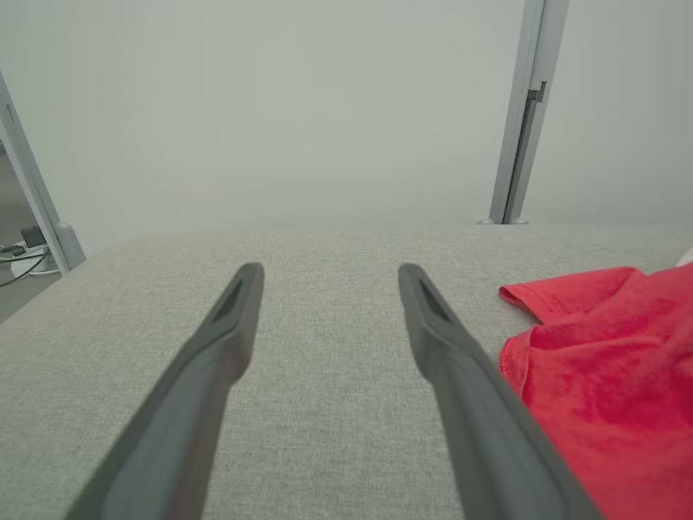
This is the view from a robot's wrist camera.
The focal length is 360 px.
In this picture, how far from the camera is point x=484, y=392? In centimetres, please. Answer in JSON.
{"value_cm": 6.6}

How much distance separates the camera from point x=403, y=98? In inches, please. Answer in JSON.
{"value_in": 24.3}

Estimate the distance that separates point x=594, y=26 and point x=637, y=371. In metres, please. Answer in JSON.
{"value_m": 0.608}

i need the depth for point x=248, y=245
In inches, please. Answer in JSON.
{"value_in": 16.2}

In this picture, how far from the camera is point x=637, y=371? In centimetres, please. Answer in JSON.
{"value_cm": 19.2}

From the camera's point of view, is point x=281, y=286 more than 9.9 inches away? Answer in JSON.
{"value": true}

